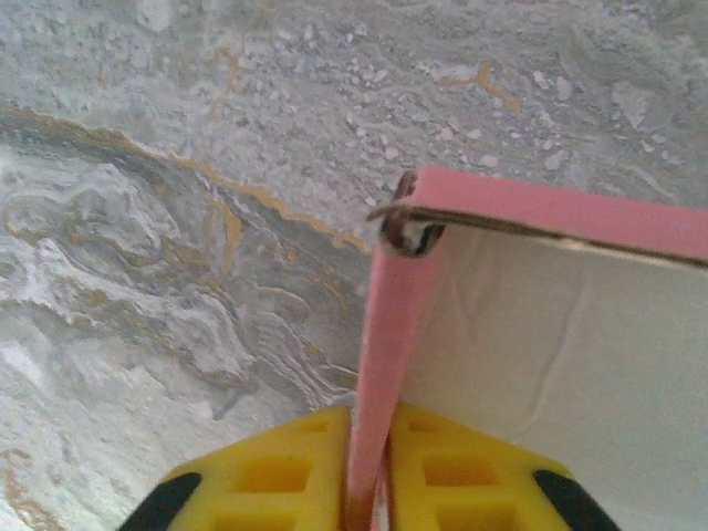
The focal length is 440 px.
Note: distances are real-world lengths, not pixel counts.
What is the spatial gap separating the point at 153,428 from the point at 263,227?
0.239ft

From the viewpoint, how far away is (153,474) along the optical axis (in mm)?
135

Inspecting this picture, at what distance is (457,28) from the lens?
10.7cm

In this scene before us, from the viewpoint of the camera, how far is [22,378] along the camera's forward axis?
0.458 feet

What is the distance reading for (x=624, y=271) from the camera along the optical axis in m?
0.093

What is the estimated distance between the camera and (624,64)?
0.101 metres

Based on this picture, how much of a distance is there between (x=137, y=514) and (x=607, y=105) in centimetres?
12.2

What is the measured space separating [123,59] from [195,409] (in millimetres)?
104

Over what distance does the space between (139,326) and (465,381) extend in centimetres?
9.6

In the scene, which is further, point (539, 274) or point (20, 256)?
point (20, 256)

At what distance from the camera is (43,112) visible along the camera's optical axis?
128 millimetres

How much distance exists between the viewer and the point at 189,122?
121 mm

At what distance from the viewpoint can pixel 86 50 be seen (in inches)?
4.87

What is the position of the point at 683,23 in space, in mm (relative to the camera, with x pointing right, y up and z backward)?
(74, 55, -98)

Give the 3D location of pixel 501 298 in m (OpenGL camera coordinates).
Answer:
(0.033, -0.007, -0.100)

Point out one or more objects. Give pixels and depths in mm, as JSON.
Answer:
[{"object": "table", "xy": [166, 277], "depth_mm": 127}, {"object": "paper box", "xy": [553, 332], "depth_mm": 101}]

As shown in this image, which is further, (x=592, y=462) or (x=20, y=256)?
(x=20, y=256)
